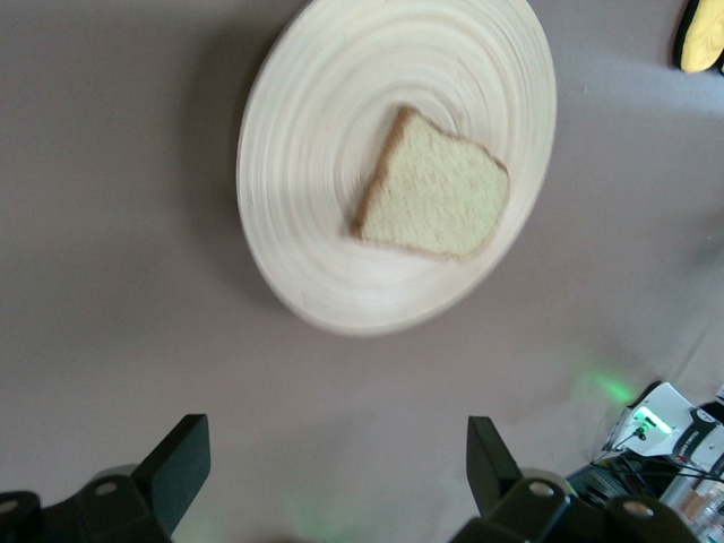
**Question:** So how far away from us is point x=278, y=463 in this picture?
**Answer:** 20.1 inches.

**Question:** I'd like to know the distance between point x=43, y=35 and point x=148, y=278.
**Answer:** 6.4 inches.

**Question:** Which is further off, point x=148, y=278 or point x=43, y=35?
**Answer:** Point x=148, y=278.

